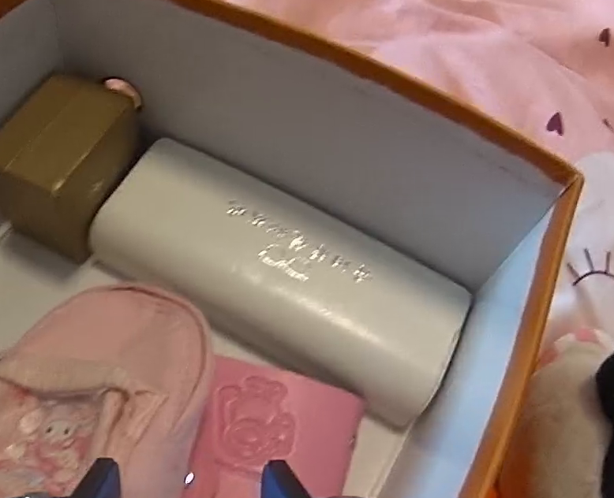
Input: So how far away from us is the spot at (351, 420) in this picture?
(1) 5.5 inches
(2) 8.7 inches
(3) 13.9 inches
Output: 2
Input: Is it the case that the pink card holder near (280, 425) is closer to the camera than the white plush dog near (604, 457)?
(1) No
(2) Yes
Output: 1
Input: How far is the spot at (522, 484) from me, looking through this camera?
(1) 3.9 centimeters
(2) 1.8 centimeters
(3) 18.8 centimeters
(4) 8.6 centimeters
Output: 3
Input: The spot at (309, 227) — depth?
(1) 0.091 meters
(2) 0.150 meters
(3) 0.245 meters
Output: 3
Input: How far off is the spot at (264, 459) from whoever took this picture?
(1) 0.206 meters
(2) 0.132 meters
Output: 1
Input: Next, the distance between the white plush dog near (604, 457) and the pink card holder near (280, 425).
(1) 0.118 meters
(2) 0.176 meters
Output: 1
